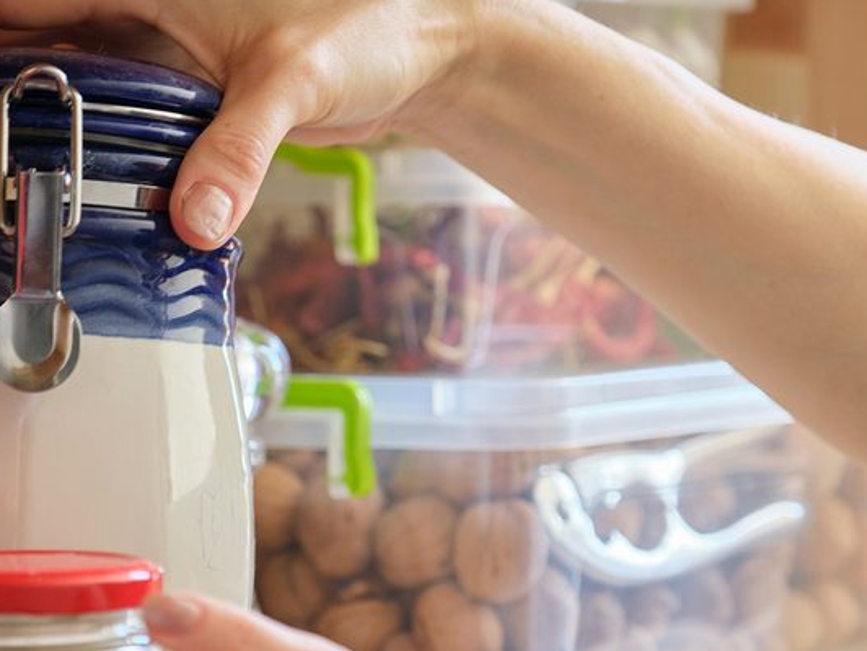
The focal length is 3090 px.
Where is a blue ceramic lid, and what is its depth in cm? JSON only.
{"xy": [72, 62], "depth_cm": 88.3}
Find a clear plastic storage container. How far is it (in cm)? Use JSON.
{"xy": [574, 542], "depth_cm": 111.9}
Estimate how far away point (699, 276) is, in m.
1.083
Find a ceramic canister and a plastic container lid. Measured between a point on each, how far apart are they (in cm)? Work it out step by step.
Ceramic canister: pixel (38, 327), depth: about 86.7 cm
Plastic container lid: pixel (543, 410), depth: about 111.2 cm
Gap in the image plane: about 16.0 cm
Depth gap = 111.2 - 86.7 = 24.5 cm
Straight-line distance = sqrt(gap in the image plane^2 + depth gap^2) = sqrt(16.0^2 + 24.5^2) = 29.3 cm
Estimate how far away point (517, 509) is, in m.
1.097
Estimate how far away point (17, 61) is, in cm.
87.9
